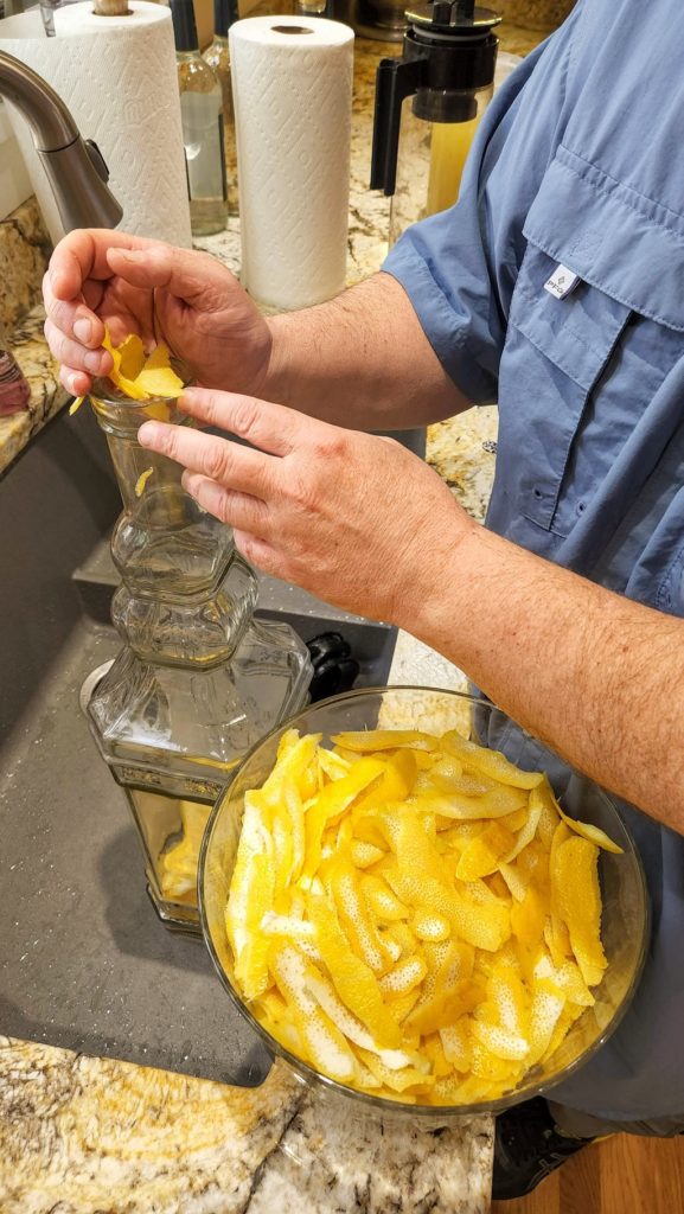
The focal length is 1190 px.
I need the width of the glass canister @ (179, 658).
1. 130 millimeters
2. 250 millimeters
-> 1
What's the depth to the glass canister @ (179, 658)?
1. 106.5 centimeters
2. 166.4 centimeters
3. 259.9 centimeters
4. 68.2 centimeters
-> 4
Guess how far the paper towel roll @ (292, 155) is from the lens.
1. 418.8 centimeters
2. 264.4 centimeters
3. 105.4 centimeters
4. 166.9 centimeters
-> 3
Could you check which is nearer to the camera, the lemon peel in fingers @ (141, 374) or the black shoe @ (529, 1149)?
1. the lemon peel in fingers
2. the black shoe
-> 1
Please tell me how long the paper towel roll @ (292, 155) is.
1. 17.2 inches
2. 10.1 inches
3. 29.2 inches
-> 2
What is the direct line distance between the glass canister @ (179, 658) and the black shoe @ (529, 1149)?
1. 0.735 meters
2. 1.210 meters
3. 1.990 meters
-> 1
